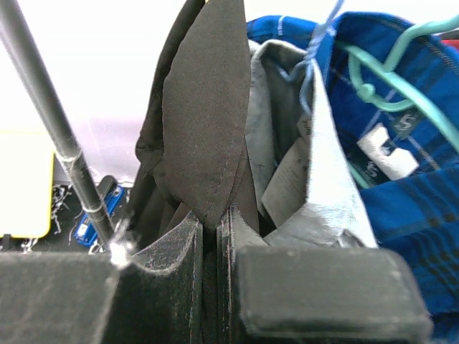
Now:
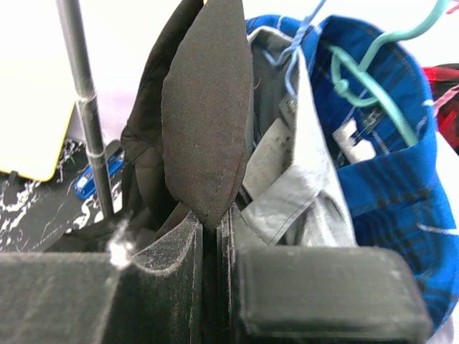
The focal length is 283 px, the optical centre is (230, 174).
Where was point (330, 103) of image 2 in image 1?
[349, 107]
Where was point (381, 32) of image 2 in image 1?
[410, 25]
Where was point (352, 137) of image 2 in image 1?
[384, 146]
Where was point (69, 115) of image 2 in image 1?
[51, 159]
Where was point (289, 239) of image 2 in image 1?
hidden
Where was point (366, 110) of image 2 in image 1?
[397, 113]
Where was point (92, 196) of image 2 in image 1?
[96, 241]
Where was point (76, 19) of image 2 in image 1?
[41, 78]
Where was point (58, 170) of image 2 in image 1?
[53, 220]
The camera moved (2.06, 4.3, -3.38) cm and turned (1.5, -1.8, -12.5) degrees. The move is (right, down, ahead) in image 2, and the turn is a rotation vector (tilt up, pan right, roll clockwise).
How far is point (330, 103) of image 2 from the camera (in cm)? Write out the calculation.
Same point in image 1: (349, 107)
Lens distortion: small
With the camera's turn undone = (349, 107) rotated by (-1.5, 1.8, 12.5) degrees = (370, 142)
Shift in x = 370 − 330 = 40 px
Pixels from centre = 370 − 230 = 140 px
Depth = (focal length × move right − pixels from centre × move ahead) / shift = (283 × 2.06 − 140 × (-3.38)) / 40 = (582.98 − (-473.2)) / 40 = 1056.18 / 40 = 26.4 cm
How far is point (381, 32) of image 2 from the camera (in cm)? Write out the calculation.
Same point in image 1: (410, 25)
Lens distortion: small
With the camera's turn undone = (410, 25) rotated by (-1.5, 1.8, 12.5) degrees = (448, 75)
Shift in x = 448 − 381 = 67 px
Pixels from centre = 448 − 230 = 218 px
Depth = (focal length × move right − pixels from centre × move ahead) / shift = (283 × 2.06 − 218 × (-3.38)) / 67 = (582.98 − (-736.84)) / 67 = 1319.82 / 67 = 19.7 cm
